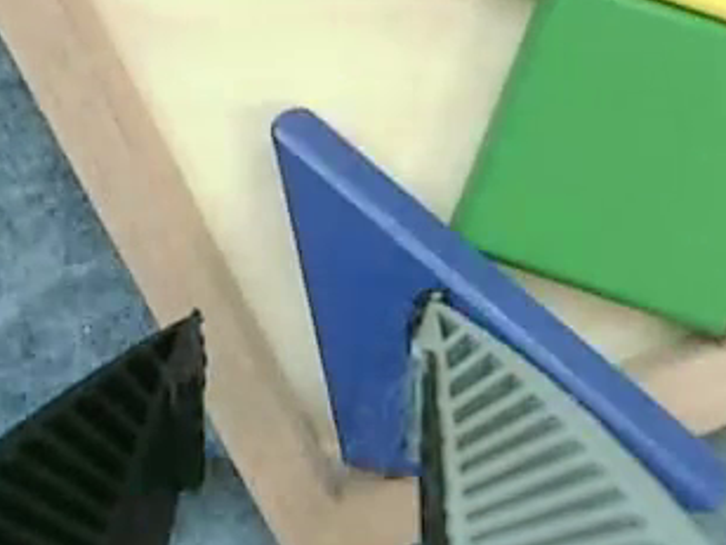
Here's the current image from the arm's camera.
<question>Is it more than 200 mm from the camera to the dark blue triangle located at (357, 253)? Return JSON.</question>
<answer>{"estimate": false}</answer>
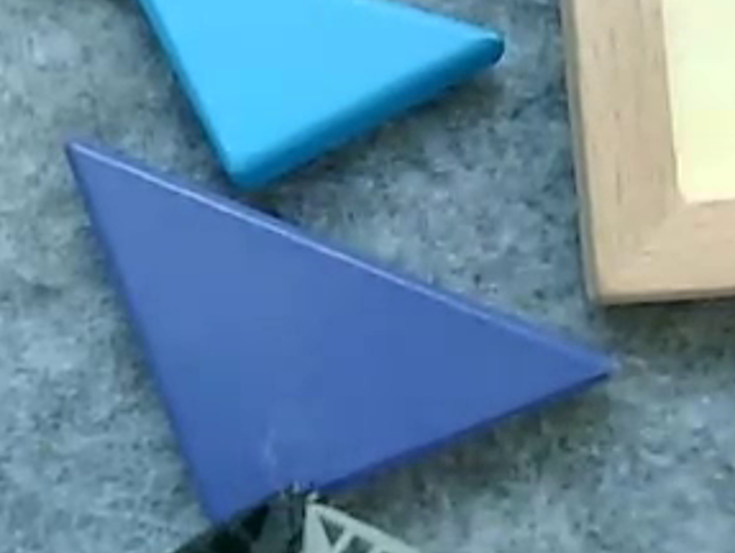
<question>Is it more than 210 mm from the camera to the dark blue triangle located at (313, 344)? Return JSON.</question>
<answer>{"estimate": false}</answer>
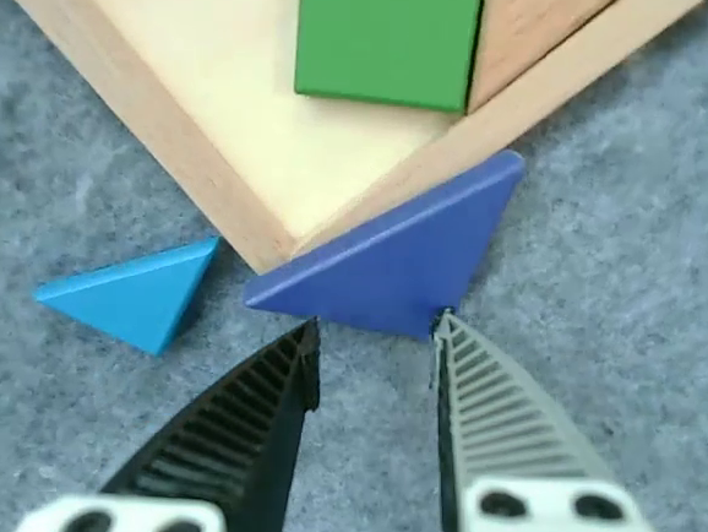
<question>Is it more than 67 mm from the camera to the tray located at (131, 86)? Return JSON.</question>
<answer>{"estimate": true}</answer>
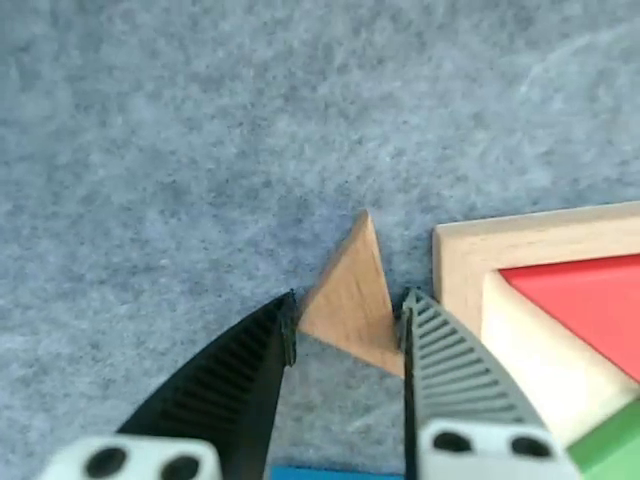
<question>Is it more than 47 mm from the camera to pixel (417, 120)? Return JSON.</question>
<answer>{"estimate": true}</answer>
